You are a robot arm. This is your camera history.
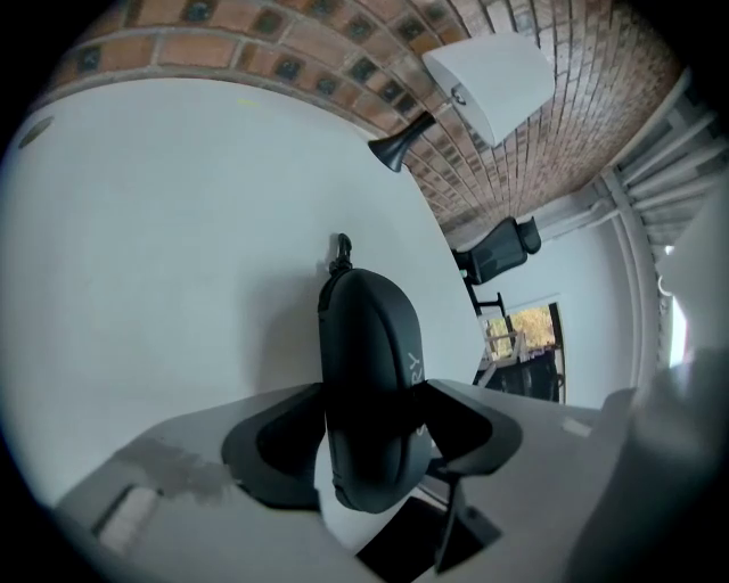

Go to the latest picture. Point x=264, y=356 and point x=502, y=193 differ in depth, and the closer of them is point x=264, y=356.
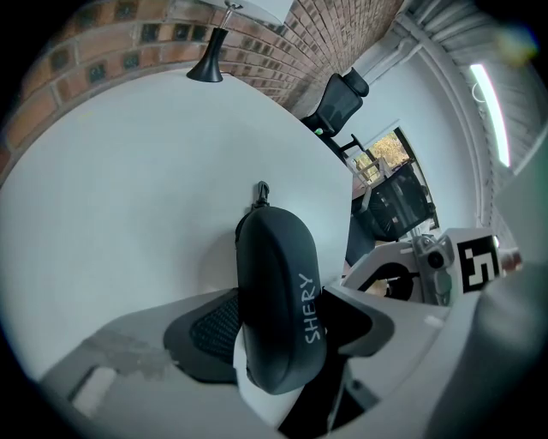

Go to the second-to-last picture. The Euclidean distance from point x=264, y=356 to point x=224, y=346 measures 2.5 cm.
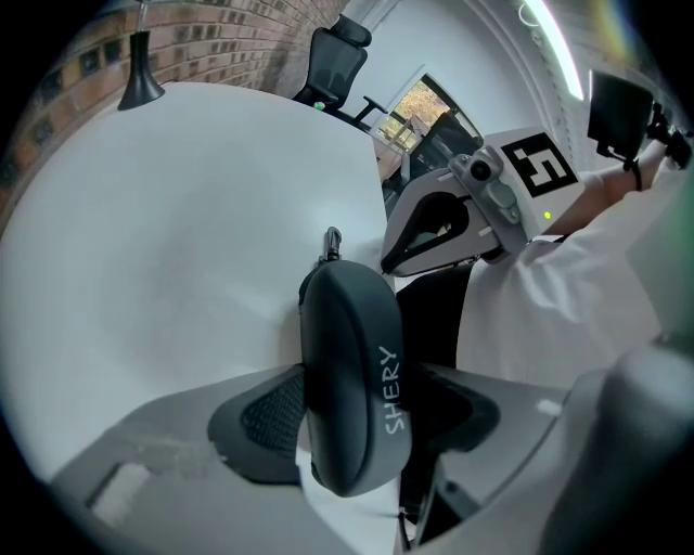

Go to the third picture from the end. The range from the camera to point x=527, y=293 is 187.5 cm.
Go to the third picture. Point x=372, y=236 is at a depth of 20.7 cm.
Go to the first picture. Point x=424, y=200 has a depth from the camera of 37.5 cm.
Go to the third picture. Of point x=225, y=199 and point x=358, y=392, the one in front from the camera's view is point x=358, y=392.
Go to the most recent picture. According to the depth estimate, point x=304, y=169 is 18.3 cm from the camera.
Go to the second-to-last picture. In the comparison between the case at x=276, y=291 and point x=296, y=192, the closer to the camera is the case at x=276, y=291.
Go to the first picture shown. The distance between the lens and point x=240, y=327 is 9.1 cm.
